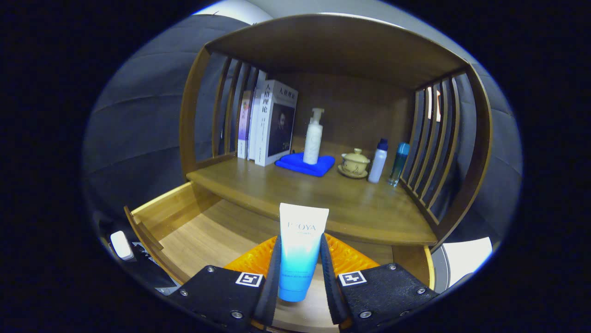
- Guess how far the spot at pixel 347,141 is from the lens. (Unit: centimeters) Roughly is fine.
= 48
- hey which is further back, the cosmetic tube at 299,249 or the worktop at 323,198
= worktop
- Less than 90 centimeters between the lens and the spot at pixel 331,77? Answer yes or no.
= yes
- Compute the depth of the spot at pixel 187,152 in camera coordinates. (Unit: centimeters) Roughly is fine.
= 28
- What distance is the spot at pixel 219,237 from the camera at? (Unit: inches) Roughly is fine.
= 10
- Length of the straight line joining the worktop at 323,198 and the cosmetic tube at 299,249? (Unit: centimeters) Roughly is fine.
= 17
